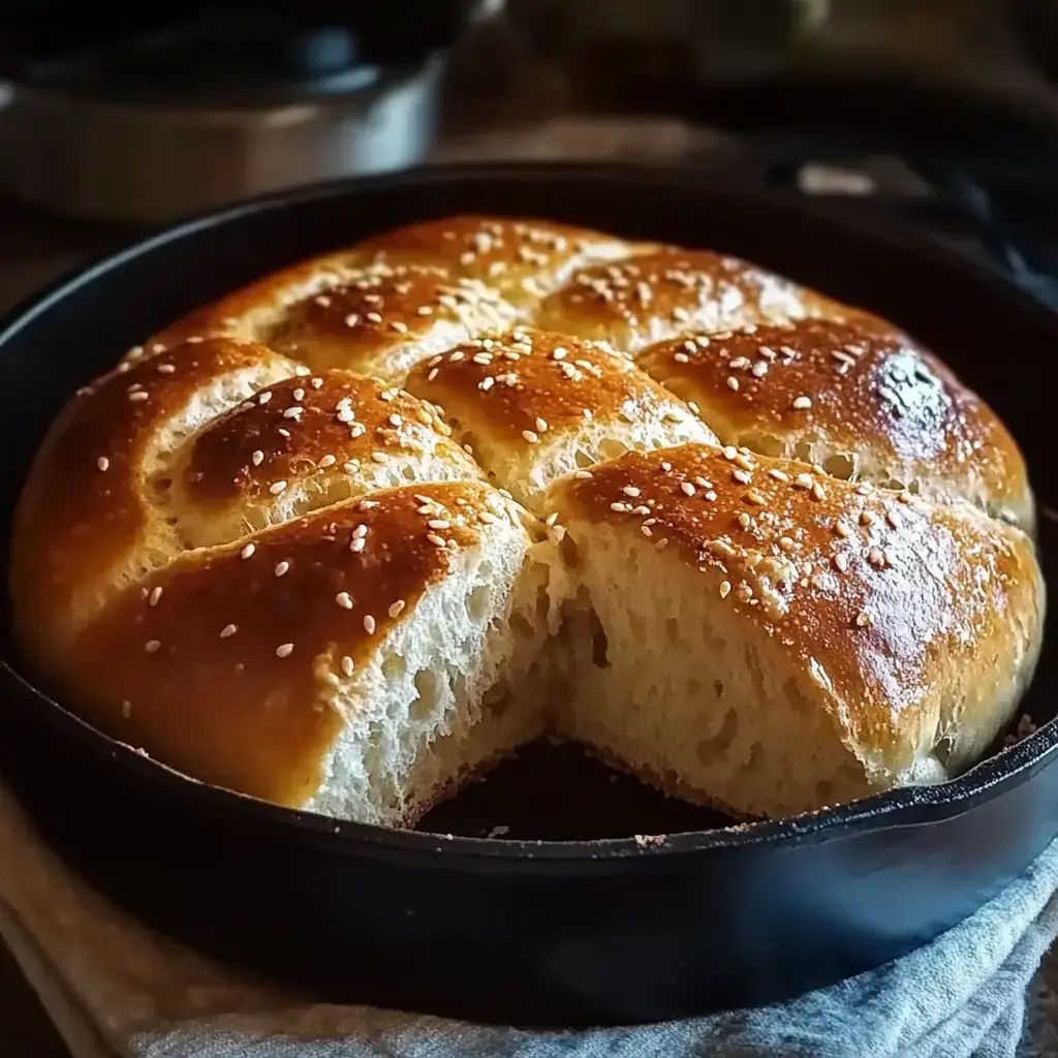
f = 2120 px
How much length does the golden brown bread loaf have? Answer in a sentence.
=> The length of the golden brown bread loaf is about 225 mm.
